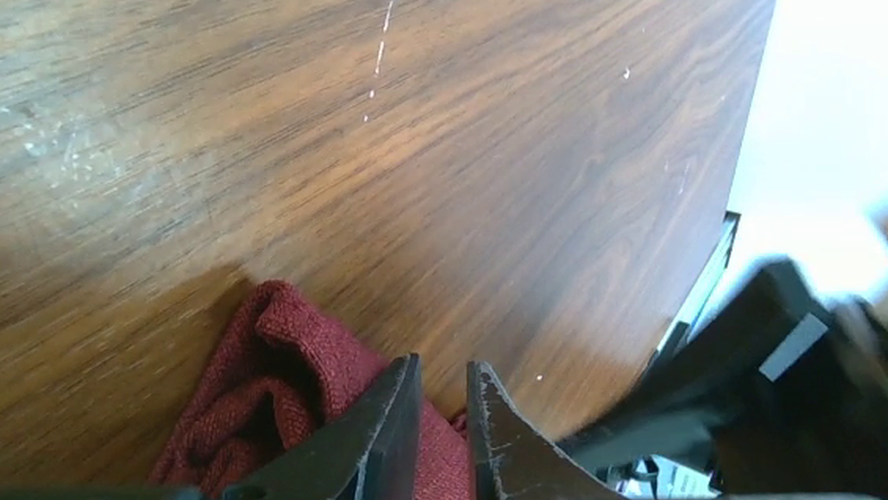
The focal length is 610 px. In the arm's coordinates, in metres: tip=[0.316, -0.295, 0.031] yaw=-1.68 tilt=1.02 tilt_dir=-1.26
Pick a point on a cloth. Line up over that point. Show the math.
Cloth: pixel (288, 368)
Going straight down, the gripper lands at: (370, 341)
Gap right in the image ≈ -0.032 m
Gap up in the image ≈ 0.015 m (measured in the arm's xy plane; from this camera angle, the point appears below the landing spot)
Image right, in the arm's axes = (cos(yaw), sin(yaw)) = (cos(-1.68), sin(-1.68)) = (-0.109, -0.994)
Image up, in the arm's axes = (-sin(yaw), cos(yaw)) = (0.994, -0.109)
Move = gap right × image right + gap up × image up = -0.032 × (-0.109, -0.994) + 0.015 × (0.994, -0.109) = (0.018, 0.030) m
Target = tip + move = (0.316, -0.295) + (0.018, 0.030) = (0.334, -0.265) m
Length of the move = √(0.018² + 0.030²) = 0.035 m
Lined up before moving (within 0.02 m)? 0.035 ≥ 0.02, so no
